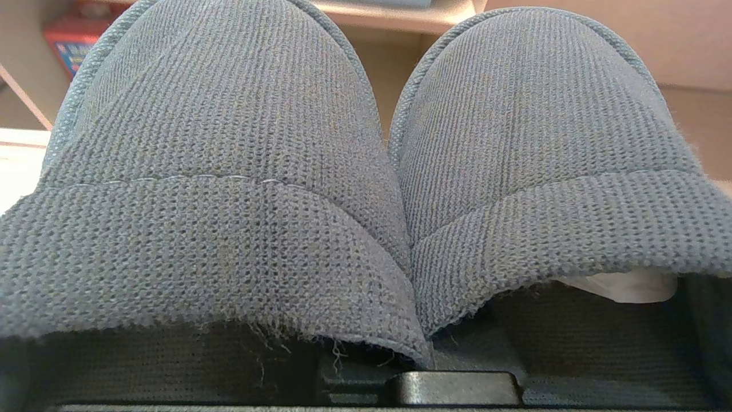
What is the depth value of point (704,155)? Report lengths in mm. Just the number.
985

